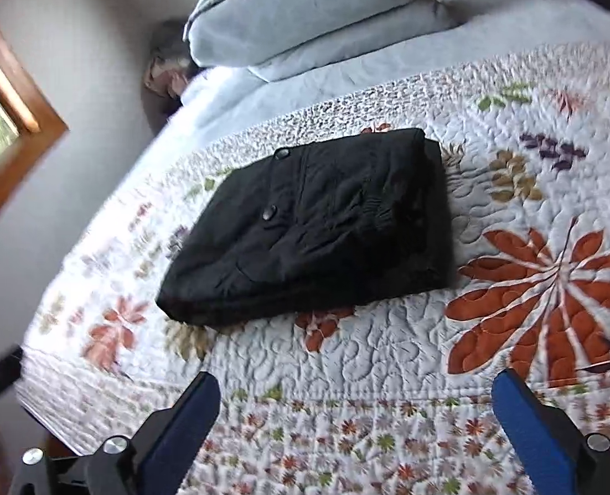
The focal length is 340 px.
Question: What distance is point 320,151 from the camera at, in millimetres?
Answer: 374 mm.

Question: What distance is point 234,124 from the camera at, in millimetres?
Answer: 909 mm.

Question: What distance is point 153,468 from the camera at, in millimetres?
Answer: 68 mm.

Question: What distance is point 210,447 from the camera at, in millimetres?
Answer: 291 mm.

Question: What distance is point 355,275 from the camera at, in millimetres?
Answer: 284 mm.

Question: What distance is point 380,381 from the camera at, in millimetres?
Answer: 255 mm.

